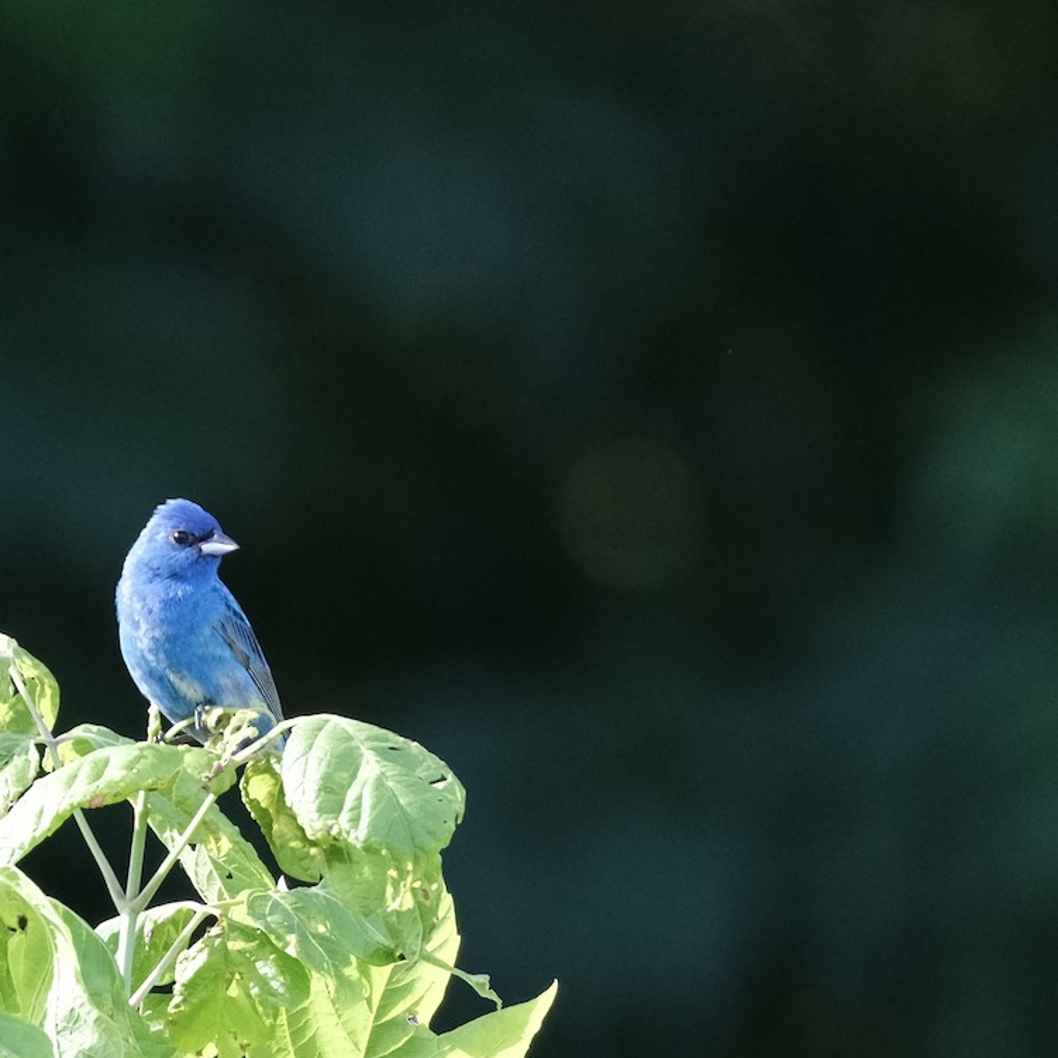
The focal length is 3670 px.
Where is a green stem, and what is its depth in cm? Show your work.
Position in the image: (76, 813)
Endpoints: (10, 667), (121, 906)
Apparent size = √((121 − 10)² + (906 − 667)²) = 264 px
Physical size ≈ 11.5 cm
Depth = focal length × physical size ÷ apparent size = 3670 × 11.5 ÷ 264 = 159.9 cm
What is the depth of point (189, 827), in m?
1.57
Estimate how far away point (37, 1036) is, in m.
1.49
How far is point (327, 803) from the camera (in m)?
1.54
